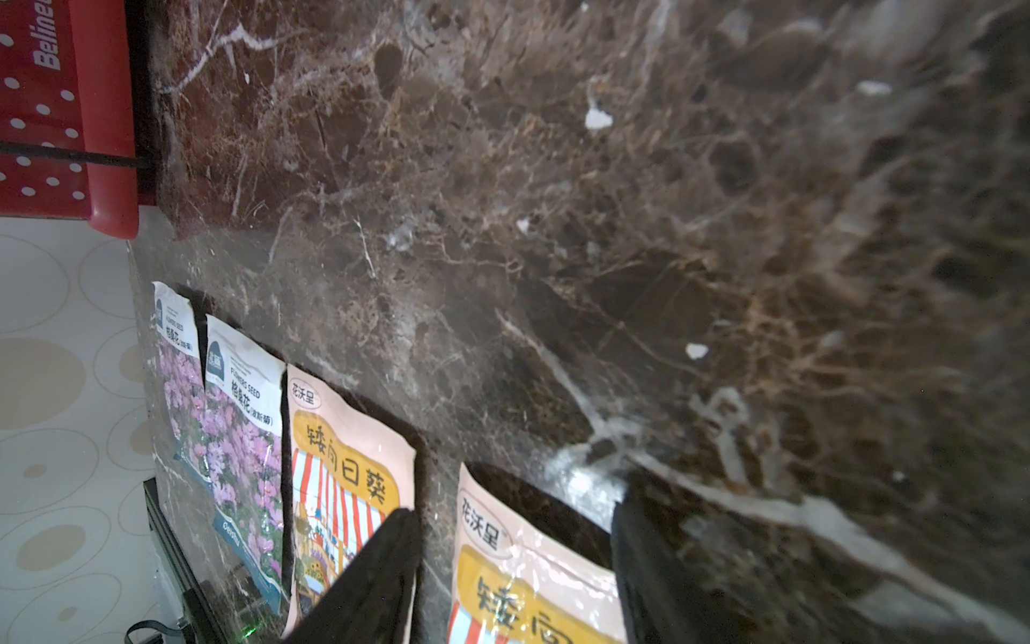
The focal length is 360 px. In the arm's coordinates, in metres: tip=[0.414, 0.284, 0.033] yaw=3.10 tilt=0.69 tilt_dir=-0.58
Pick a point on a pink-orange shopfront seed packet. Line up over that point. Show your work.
Pink-orange shopfront seed packet: pixel (527, 591)
Going straight down, the gripper lands at: (550, 491)
Gap right in the picture ≈ -0.005 m
Gap up in the picture ≈ -0.030 m
Picture right, in the arm's axes = (cos(yaw), sin(yaw)) = (cos(3.10), sin(3.10)) = (-0.999, 0.042)
Picture up, in the arm's axes = (-sin(yaw), cos(yaw)) = (-0.042, -0.999)
Move = gap right × picture right + gap up × picture up = -0.005 × (-0.999, 0.042) + (-0.030) × (-0.042, -0.999) = (0.006, 0.030) m
Goal = tip + move = (0.414, 0.284) + (0.006, 0.030) = (0.420, 0.314) m
Distance to move = √(0.006² + 0.030²) = 0.031 m
Lined up already (within 0.02 m)? 0.031 ≥ 0.02, so no
